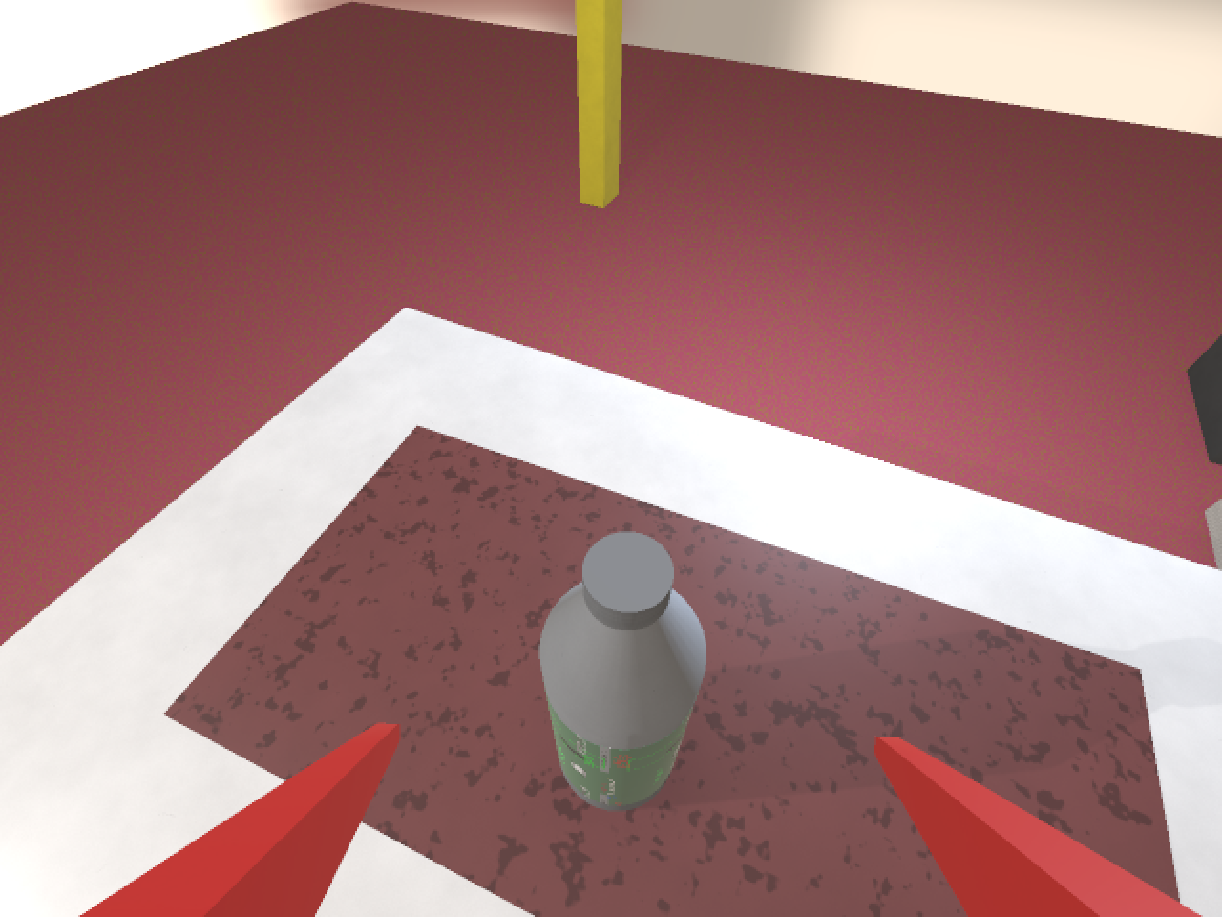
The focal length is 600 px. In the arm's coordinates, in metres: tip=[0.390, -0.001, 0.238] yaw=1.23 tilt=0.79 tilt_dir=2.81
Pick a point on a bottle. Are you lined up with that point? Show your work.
Bottle: pixel (621, 673)
Where the gripper would land if lowered vertically: (616, 878)
Offset right in the picture ≈ -0.002 m
Offset up in the picture ≈ 0.043 m
Picture right, in the arm's axes = (cos(yaw), sin(yaw)) = (cos(1.23), sin(1.23)) = (0.334, 0.942)
Picture up, in the arm's axes = (-sin(yaw), cos(yaw)) = (-0.942, 0.334)
Move = offset right * picture right + offset up * picture up = -0.002 * (0.334, 0.942) + 0.043 * (-0.942, 0.334) = (-0.041, 0.012) m
Goal = tip + move = (0.390, -0.001) + (-0.041, 0.012) = (0.349, 0.011) m
Distance to move = sqrt((-0.041)^2 + 0.012^2) = 0.043 m
Lined up (within 0.02 m)? 0.043 >= 0.02, so no
